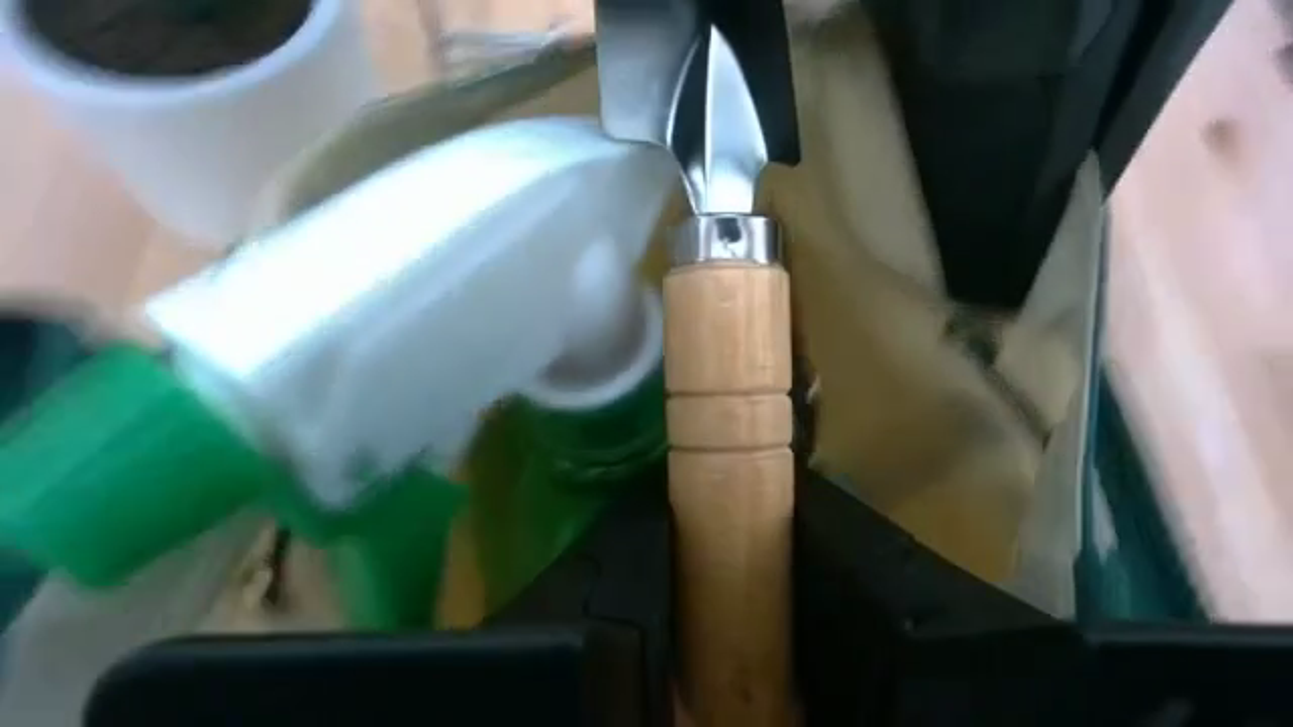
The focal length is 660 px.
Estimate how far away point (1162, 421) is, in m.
0.26
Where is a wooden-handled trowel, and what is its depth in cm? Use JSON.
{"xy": [693, 53], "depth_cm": 9.0}
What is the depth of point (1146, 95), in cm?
9.8
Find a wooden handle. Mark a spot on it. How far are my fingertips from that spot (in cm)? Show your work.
Where the fingertips would meet: at (712, 484), depth: about 11.0 cm
Wooden handle: at (724, 295), depth: about 8.5 cm
Forward = object depth - fingertip depth = 8.5 - 11.0 = -2.5 cm
Right of the fingertips: about -0.1 cm
Down from the fingertips: about -2.9 cm
Distance = sqrt(forward^2 + right^2 + down^2) = sqrt((-2.5)^2 + (-0.1)^2 + (-2.9)^2) = 3.8 cm
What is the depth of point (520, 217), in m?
0.09
